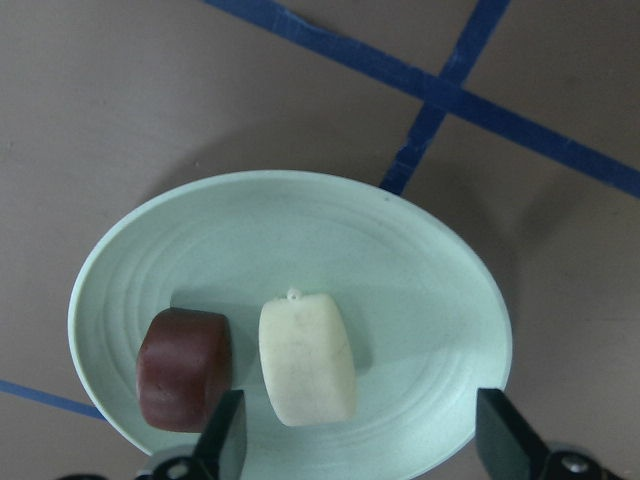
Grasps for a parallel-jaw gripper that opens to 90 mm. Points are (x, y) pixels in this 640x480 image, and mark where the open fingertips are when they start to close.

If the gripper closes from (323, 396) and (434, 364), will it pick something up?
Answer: No

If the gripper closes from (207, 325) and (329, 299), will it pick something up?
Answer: No

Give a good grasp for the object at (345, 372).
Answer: [[251, 347], [372, 331]]

